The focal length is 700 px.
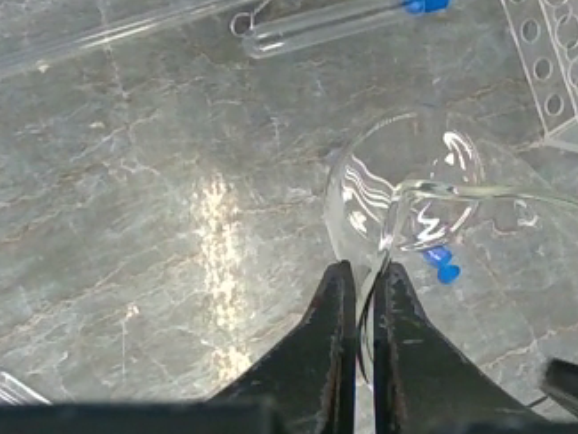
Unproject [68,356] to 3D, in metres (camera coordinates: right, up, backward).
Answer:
(-0.083, -0.053, -0.278)

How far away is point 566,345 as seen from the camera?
36.1 centimetres

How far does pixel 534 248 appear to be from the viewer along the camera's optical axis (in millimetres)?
339

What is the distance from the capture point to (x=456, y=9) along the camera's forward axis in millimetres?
296

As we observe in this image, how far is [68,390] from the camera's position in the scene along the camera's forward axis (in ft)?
0.923

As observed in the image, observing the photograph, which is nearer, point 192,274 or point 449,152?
point 192,274

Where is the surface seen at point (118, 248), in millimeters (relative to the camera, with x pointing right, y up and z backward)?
(-64, -12, -274)

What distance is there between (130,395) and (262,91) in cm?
13.2

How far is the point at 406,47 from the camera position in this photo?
292 mm

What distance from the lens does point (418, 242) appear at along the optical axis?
31.6cm

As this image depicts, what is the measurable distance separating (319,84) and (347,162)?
0.036 m

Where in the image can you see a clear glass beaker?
(473,239)

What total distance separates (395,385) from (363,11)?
22.4 centimetres

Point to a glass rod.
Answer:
[136, 29]

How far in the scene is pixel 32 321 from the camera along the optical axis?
0.889 ft

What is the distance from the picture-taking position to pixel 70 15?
250 millimetres

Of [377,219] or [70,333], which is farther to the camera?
[377,219]

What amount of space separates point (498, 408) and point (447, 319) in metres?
0.263

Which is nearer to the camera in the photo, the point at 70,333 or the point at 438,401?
the point at 438,401
